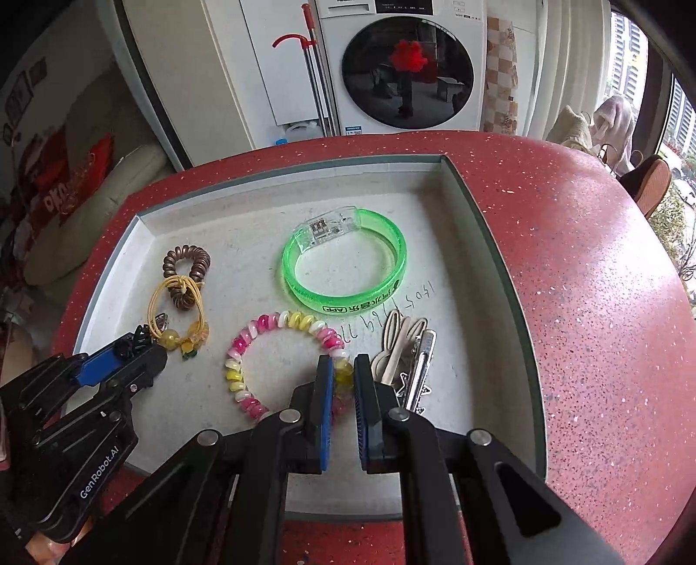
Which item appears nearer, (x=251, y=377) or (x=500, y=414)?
(x=500, y=414)

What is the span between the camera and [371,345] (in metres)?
0.137

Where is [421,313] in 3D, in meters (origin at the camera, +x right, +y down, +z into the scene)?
(0.045, 0.009, 0.143)

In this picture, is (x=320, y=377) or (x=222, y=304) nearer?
(x=320, y=377)

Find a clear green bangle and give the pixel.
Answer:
[348,269]

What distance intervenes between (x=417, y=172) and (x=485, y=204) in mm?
63

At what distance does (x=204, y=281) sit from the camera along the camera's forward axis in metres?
0.180

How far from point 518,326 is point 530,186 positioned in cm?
18.6

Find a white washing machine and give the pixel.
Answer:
(409, 65)

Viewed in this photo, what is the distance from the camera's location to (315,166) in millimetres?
185

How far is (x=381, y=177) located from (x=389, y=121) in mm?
953

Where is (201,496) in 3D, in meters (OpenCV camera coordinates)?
(-0.033, 0.047, 0.043)

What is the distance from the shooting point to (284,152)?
279mm

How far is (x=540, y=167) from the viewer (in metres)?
0.210

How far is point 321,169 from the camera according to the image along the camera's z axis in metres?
0.187

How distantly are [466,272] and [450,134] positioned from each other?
0.215 meters

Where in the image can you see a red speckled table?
(587, 283)

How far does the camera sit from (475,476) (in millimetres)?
51

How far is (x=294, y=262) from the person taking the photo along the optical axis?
0.169 metres

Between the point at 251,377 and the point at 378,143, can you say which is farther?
the point at 378,143
